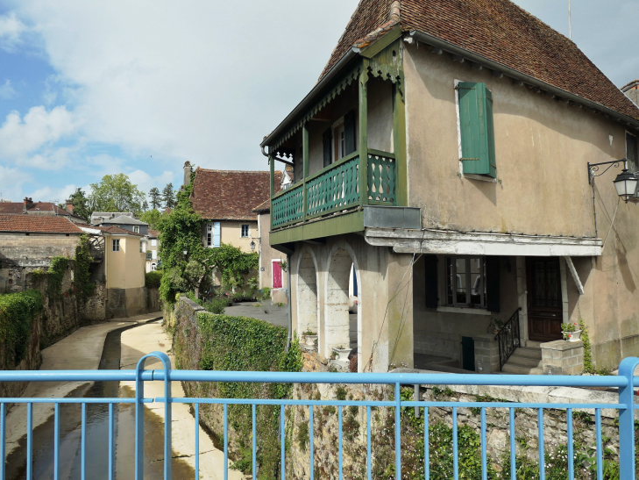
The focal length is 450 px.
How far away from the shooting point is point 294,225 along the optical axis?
1027cm

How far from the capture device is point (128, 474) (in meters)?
12.2

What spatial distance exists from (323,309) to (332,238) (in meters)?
1.55

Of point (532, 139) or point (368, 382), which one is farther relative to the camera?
point (532, 139)

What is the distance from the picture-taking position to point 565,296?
10.3m

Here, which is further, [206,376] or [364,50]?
[364,50]

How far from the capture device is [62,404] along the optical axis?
1755 cm

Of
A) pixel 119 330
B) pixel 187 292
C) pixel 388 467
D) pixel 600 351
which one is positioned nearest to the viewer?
pixel 388 467

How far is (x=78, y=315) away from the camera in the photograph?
32.7 metres

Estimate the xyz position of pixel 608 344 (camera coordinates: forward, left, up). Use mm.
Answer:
(10350, -6628, -2391)

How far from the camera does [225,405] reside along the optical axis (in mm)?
2810

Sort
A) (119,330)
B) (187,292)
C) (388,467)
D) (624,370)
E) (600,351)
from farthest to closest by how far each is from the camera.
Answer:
1. (119,330)
2. (187,292)
3. (600,351)
4. (388,467)
5. (624,370)

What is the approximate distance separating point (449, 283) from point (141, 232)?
164 ft

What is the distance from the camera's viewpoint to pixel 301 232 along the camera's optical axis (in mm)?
9562

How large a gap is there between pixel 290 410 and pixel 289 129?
6504 millimetres

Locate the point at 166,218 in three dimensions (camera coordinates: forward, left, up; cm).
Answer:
(2733, 924, 133)

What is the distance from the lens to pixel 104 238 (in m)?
35.7

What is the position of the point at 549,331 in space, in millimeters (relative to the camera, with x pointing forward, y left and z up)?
(10747, -5465, -2170)

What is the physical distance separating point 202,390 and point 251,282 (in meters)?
12.4

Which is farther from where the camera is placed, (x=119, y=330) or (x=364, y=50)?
(x=119, y=330)

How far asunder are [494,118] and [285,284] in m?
17.5

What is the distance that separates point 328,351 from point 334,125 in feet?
16.8

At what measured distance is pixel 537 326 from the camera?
1093 cm
